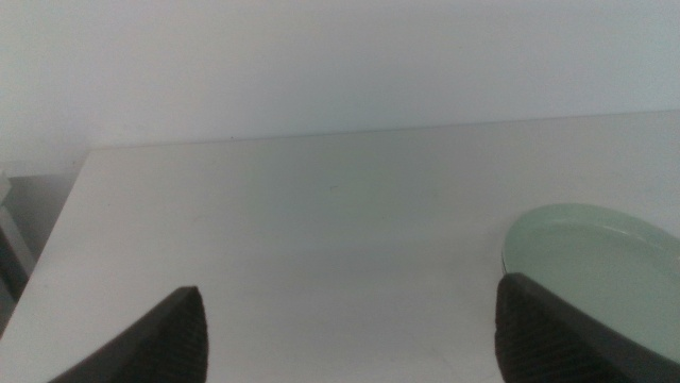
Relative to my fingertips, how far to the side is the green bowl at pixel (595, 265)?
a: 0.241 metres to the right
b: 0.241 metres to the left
a
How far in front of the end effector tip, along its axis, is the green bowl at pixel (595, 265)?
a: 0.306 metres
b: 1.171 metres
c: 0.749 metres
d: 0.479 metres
a
